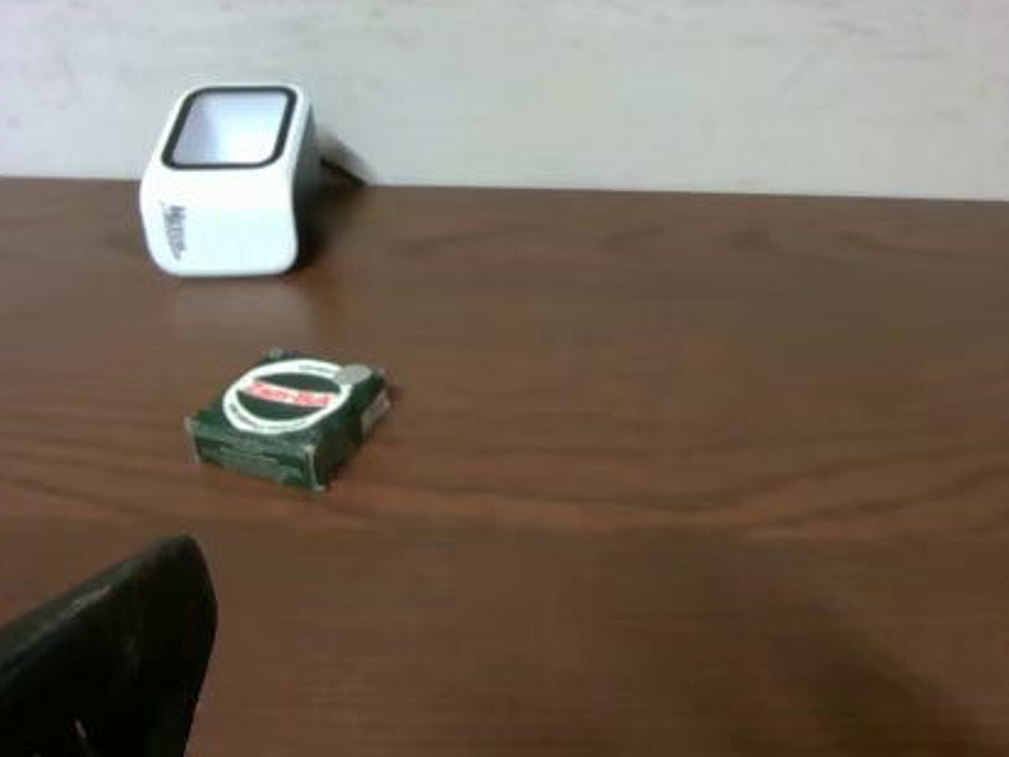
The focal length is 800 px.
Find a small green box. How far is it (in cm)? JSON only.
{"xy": [282, 427], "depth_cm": 32.8}
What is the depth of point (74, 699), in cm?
6.8
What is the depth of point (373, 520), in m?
0.319
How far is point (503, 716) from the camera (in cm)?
24.9
